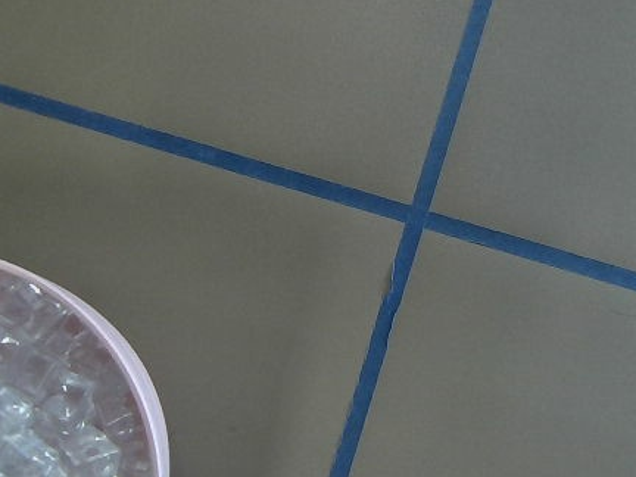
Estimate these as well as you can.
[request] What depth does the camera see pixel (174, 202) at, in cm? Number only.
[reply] 38
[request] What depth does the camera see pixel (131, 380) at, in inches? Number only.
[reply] 11
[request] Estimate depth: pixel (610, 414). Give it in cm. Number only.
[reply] 36
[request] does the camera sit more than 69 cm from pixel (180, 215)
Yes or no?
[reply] no
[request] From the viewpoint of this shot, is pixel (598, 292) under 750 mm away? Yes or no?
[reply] yes
